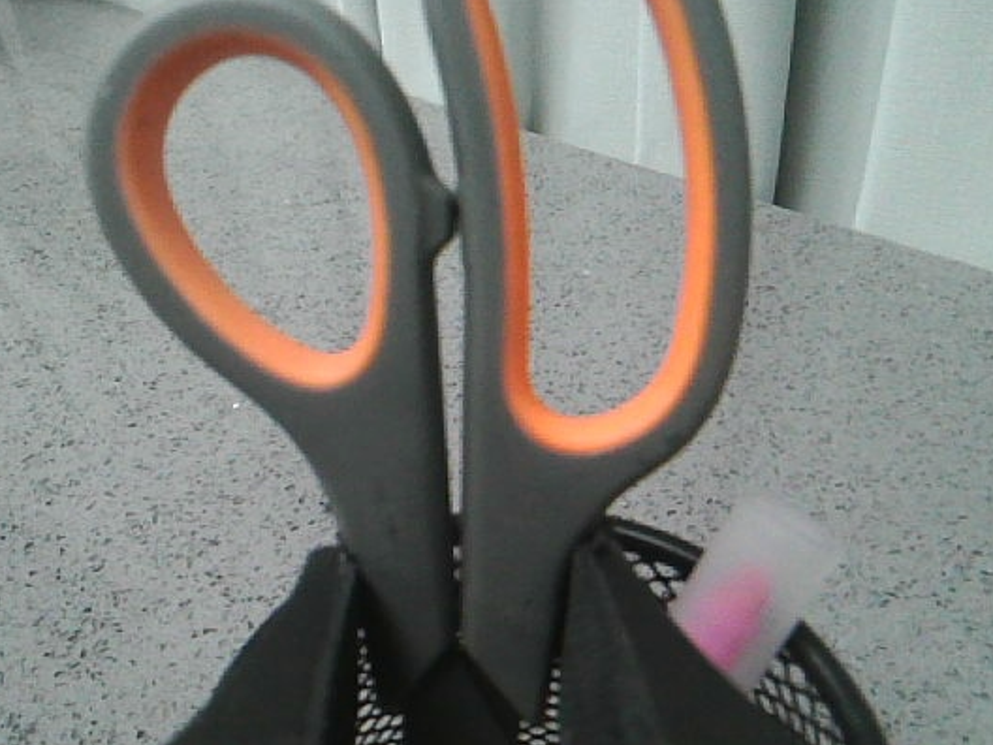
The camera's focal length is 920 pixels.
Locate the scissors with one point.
(424, 367)
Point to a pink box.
No pink box in view, so I can't say.
